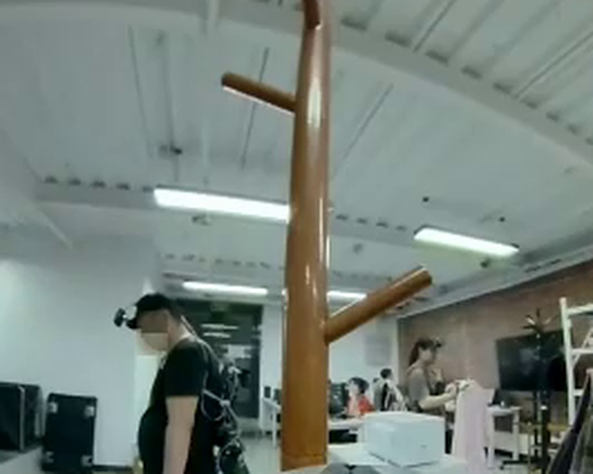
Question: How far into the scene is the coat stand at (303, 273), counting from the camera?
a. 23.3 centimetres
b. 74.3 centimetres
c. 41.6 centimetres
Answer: a. 23.3 centimetres

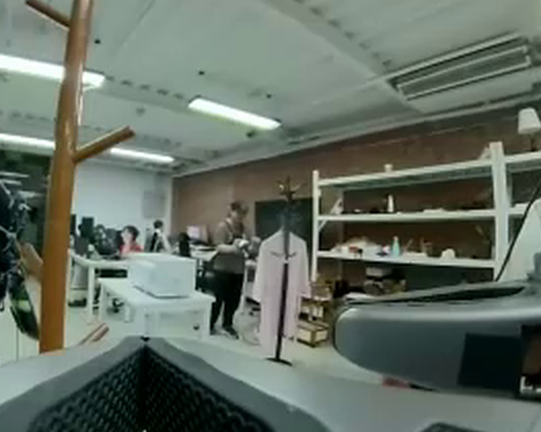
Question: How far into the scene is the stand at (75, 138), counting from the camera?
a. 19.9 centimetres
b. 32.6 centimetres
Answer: b. 32.6 centimetres

